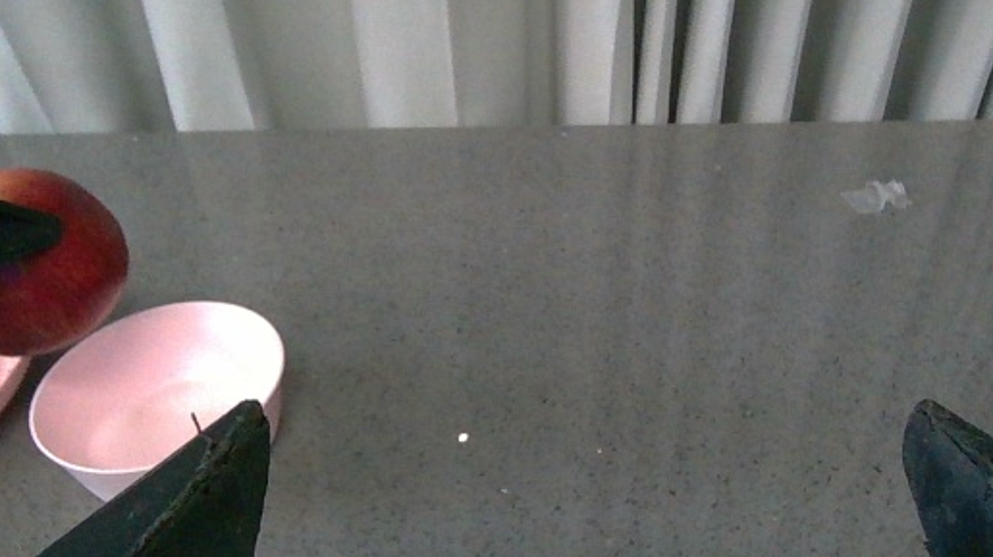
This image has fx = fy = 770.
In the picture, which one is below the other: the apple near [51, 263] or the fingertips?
The fingertips.
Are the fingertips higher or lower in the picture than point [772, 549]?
Higher.
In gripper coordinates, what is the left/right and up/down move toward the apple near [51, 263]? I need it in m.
Left 0.166 metres, down 0.061 metres.
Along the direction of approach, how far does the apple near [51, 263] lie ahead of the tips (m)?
0.141 metres.
